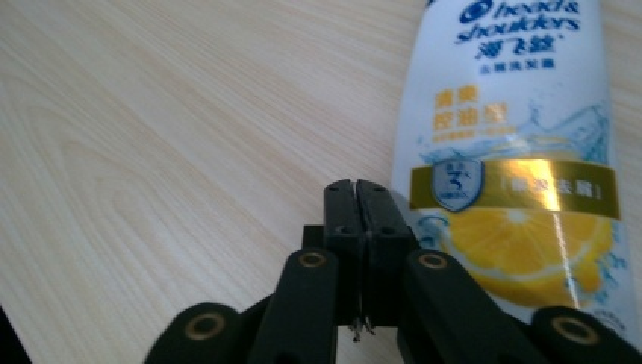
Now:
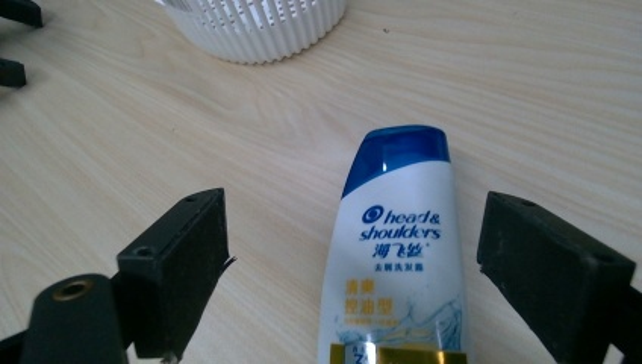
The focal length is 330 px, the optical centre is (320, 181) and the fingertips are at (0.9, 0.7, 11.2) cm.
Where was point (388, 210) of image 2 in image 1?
[500, 2]
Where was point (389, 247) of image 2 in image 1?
[502, 45]
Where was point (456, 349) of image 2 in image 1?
[602, 163]
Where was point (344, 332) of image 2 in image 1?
[432, 152]
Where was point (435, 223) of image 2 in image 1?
[572, 12]
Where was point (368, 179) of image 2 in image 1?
out of view
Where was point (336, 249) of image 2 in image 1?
[421, 60]
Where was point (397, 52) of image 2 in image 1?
out of view
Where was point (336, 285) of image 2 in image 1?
[421, 101]
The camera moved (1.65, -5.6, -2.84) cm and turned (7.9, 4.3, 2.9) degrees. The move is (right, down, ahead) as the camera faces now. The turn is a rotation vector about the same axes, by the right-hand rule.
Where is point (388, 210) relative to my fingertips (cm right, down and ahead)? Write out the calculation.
In image 1: (500, 2)
Lens distortion: small
With the camera's turn undone = (500, 2) rotated by (-7.9, -4.3, -2.9) degrees = (452, 55)
Shift in y = 55 − 210 = -155 px
Pixels from centre = 55 − 181 = -126 px
Depth = (focal length × move down − pixels from centre × move ahead) ÷ shift = (330 × (-5.6) − (-126) × (-2.84)) ÷ (-155) = (-1848 − 357.84) ÷ (-155) = -2205.84 ÷ (-155) = 14.2 cm
Right of the camera = (x − centre x) × depth ÷ focal length = (388 − 320) × 14.2 ÷ 330 = 2.9 cm
Down from the camera = (y − centre y) × depth ÷ focal length = (210 − 181) × 14.2 ÷ 330 = 1.2 cm
Offset = (right, down, depth) − fingertips = (2.9, 1.2, 14.2) − (0.9, 0.7, 11.2) = (2.0, 0.5, 3.0) cm
Between the fingers? no
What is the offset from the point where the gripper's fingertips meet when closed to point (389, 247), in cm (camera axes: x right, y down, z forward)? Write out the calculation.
In image 1: (502, 45)
Lens distortion: small
With the camera's turn undone = (502, 45) rotated by (-7.9, -4.3, -2.9) degrees = (458, 92)
Shift in y = 92 − 247 = -155 px
Pixels from centre = 92 − 181 = -89 px
Depth = (focal length × move down − pixels from centre × move ahead) ÷ shift = (330 × (-5.6) − (-89) × (-2.84)) ÷ (-155) = (-1848 − 252.76) ÷ (-155) = -2100.76 ÷ (-155) = 13.6 cm
Right of the camera = (x − centre x) × depth ÷ focal length = (389 − 320) × 13.6 ÷ 330 = 2.8 cm
Down from the camera = (y − centre y) × depth ÷ focal length = (247 − 181) × 13.6 ÷ 330 = 2.7 cm
Offset = (right, down, depth) − fingertips = (2.8, 2.7, 13.6) − (0.9, 0.7, 11.2) = (1.9, 2.0, 2.4) cm
Between the fingers? no
